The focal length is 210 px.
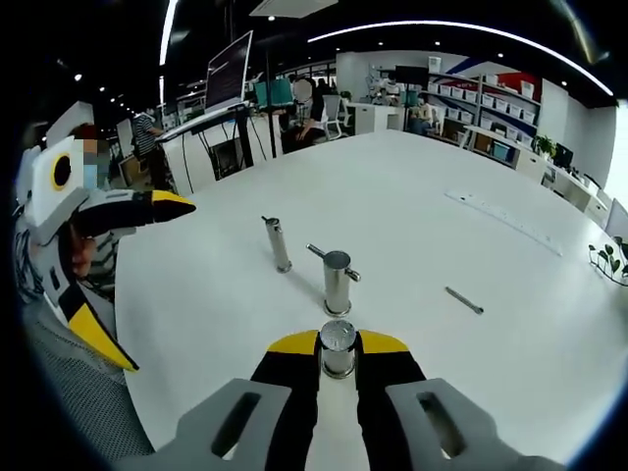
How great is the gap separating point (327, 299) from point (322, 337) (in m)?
0.066

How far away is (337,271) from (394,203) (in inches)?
9.08

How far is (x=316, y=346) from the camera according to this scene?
0.094m

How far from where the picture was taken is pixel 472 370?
0.118m

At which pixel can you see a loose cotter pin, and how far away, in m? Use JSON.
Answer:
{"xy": [464, 299], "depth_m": 0.175}

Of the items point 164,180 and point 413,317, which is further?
point 164,180

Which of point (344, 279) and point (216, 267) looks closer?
point (344, 279)

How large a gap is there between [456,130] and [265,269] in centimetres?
534.6

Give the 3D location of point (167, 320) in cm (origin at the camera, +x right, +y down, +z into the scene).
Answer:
(-17.3, 8.8, 16.5)

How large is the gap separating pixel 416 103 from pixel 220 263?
13.853 feet

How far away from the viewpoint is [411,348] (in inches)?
5.78

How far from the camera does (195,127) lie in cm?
38.6

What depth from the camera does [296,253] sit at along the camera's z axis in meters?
0.243

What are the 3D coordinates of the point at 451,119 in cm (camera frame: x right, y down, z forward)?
(298.1, -287.2, 365.3)

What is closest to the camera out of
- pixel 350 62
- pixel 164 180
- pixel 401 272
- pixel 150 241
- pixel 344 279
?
pixel 344 279

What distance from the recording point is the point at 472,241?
0.805 feet

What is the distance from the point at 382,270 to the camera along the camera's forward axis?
21.7 cm

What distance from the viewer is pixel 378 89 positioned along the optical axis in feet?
12.132
